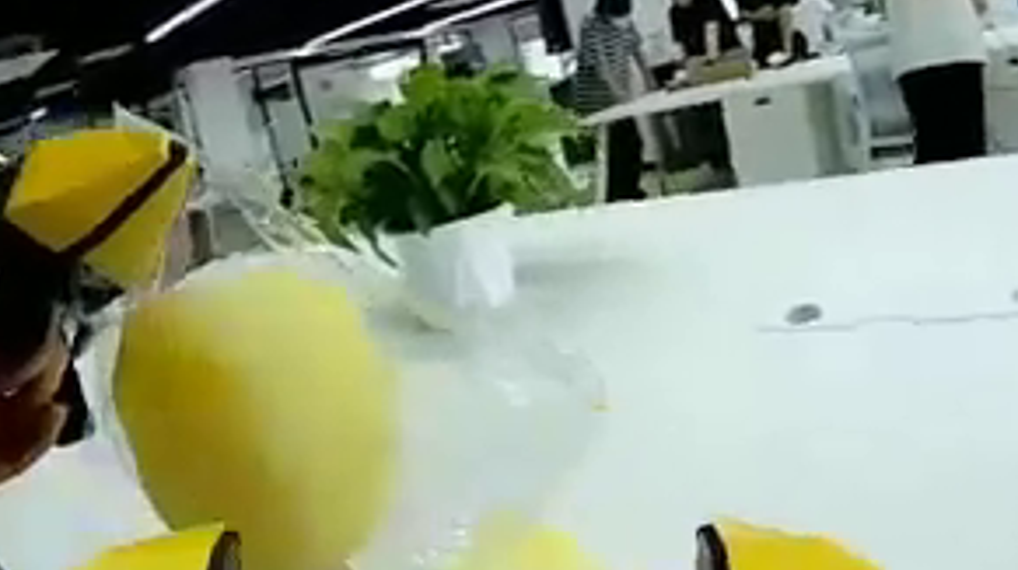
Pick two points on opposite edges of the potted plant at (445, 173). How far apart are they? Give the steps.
Physical size ≈ 28.5 cm
Opposite edges: (392, 252), (516, 70)
Size in pixels = √((516 - 392)² + (252 - 70)²) = 220 px
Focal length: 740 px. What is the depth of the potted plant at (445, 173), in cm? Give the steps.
Distance from the camera = focal length · physical size / size in pixels = 740 · 28.5 / 220 = 95.9 cm
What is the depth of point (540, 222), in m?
1.430
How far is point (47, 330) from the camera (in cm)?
19.0
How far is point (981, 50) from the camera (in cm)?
218.7
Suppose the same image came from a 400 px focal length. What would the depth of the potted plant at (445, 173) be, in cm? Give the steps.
Distance from the camera = focal length · physical size / size in pixels = 400 · 28.5 / 220 = 51.8 cm
